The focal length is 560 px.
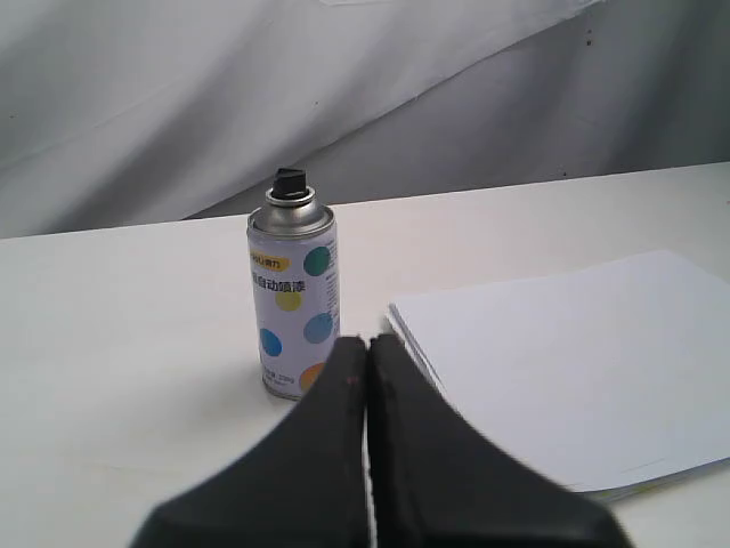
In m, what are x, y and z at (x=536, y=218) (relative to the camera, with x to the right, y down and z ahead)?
(0.206, -0.036, 0.668)

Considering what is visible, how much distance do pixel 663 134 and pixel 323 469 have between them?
4.157 feet

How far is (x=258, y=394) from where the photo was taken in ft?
1.341

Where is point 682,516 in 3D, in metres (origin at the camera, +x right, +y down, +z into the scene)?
(0.177, 0.148, 0.314)

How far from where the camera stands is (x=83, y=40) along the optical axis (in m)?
0.771

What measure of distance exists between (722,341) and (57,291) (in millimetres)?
587

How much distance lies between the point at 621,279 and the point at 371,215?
28.9 cm

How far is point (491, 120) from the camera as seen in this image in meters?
1.019

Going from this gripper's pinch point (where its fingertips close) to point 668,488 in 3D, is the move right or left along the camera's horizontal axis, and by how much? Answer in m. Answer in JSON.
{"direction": "right", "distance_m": 0.177}

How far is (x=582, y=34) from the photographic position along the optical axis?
981 mm

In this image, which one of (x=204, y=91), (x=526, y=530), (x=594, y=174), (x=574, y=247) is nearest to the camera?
(x=526, y=530)

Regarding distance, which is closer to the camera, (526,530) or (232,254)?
(526,530)

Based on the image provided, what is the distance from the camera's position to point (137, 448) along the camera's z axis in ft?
1.204

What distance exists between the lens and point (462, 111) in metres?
0.993

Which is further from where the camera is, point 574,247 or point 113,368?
point 574,247

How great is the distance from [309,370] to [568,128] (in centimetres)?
86.8

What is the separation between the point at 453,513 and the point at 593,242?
1.974 feet

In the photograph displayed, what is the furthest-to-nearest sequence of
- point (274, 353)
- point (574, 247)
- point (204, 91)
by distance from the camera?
point (204, 91) → point (574, 247) → point (274, 353)

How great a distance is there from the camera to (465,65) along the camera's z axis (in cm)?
94.8

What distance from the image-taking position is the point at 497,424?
0.375m

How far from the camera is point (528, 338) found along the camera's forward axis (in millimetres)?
457

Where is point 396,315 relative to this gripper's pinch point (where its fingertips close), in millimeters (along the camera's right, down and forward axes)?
(27, 26, 364)

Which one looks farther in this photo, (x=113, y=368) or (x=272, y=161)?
(x=272, y=161)

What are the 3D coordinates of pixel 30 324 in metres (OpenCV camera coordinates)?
(-0.290, 0.066, 0.495)

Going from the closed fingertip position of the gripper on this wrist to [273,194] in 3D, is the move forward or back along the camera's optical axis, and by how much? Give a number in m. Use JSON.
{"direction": "forward", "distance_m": 0.234}

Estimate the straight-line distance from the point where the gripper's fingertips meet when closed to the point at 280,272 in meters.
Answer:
0.240
